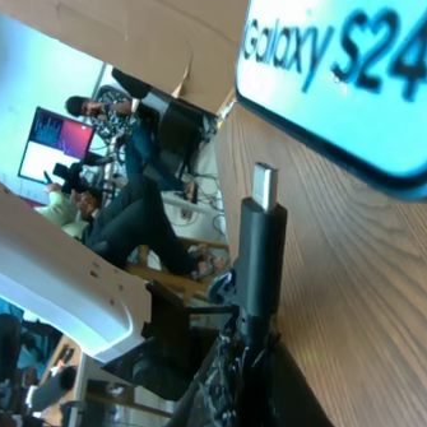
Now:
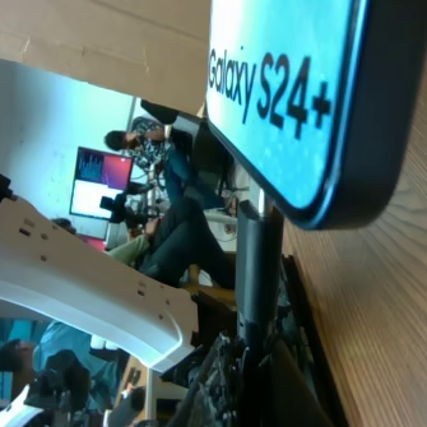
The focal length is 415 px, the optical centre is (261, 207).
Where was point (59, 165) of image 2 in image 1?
[13, 122]
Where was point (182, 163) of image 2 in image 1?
[146, 141]
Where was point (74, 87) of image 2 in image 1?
[41, 42]
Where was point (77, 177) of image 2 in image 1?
[31, 139]
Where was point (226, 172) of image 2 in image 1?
[189, 156]
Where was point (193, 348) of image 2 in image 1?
[142, 340]
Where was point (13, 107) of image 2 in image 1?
out of view
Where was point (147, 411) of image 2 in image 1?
[76, 391]
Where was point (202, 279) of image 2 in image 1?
[150, 262]
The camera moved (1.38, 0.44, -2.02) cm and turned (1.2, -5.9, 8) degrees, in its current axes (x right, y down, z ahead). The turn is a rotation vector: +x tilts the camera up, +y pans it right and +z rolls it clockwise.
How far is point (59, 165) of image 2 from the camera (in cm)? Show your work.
In image 1: (13, 122)
Lens distortion: small
With the camera's turn undone = (13, 122) rotated by (-1.2, 5.9, -8) degrees = (60, 166)
Parallax in x = 60 - 59 = 1 px, too small to triangulate
Depth by eye ≈ 379.5 cm
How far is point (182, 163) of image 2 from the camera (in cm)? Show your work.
In image 1: (146, 141)
Lens distortion: small
With the camera's turn undone = (146, 141) rotated by (-1.2, 5.9, -8) degrees = (184, 165)
Parallax in x = 184 - 182 = 2 px, too small to triangulate
Depth by eye ≈ 346.7 cm
